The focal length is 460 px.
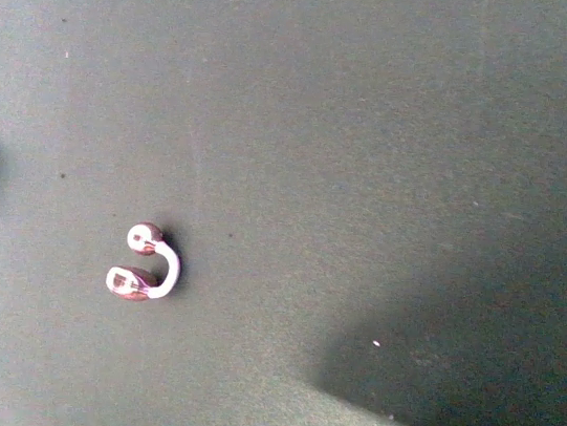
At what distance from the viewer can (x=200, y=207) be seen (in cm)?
16.5

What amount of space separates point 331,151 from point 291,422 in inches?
3.13

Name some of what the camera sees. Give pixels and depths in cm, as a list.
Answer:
- pink earbud (172, 271): 16.5 cm

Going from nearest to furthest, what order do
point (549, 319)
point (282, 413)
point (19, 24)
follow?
point (549, 319) < point (282, 413) < point (19, 24)

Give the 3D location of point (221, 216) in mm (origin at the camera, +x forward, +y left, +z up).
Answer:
(157, 21, -1)

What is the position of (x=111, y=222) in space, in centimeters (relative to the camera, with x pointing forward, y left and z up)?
(20.3, 7.6, -0.4)

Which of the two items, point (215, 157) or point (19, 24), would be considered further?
point (19, 24)

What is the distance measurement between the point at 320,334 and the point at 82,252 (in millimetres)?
139

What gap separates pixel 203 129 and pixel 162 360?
0.288ft

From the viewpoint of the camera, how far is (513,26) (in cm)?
10.1

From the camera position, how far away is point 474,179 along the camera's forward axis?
0.104 meters

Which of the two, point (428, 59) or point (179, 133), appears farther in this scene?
point (179, 133)

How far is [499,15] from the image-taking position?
0.103 metres

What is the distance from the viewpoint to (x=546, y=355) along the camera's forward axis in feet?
0.301

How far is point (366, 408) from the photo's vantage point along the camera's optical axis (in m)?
0.117

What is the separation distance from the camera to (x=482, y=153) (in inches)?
4.05

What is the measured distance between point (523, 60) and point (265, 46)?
8.1 centimetres

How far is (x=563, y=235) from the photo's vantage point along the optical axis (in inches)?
3.59
